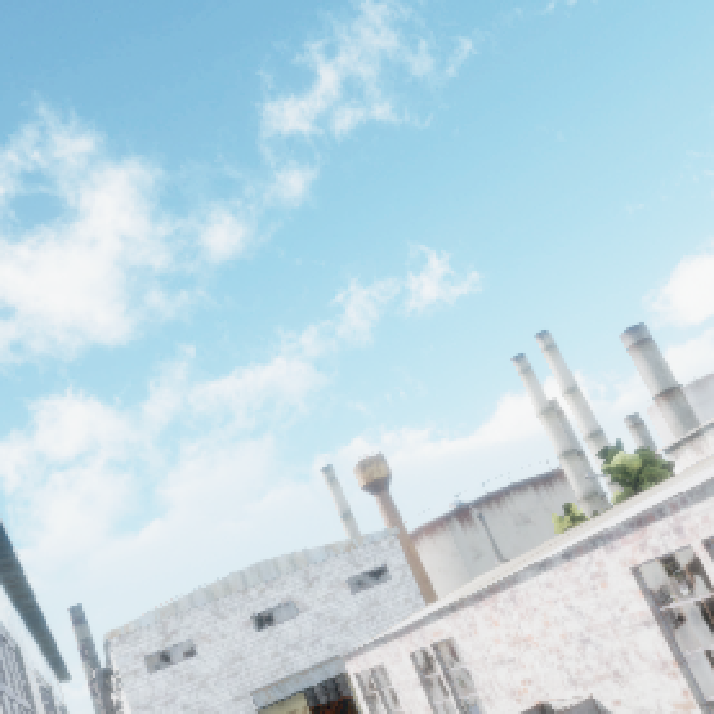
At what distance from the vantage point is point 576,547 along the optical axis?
15397 millimetres

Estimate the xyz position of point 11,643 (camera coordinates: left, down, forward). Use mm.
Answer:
(5571, 4652, 13008)

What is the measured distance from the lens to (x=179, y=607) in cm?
4721

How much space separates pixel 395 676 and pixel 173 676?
24297 mm

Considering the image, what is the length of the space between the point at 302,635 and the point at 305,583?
3.08 metres

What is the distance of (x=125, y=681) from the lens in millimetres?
44966

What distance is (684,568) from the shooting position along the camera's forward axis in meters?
30.8

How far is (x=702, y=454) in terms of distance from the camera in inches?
2280

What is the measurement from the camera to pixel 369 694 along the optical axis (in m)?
29.6

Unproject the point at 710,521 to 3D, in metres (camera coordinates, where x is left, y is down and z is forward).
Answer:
(-5.24, 2.50, 12.18)

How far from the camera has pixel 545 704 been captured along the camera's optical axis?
1815cm

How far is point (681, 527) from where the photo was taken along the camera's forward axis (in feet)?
41.8

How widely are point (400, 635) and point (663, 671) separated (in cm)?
1182

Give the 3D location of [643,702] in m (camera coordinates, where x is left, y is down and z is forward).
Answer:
(-5.16, 6.30, 14.65)

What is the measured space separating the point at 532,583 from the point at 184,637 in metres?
34.7

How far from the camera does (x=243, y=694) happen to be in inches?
1822
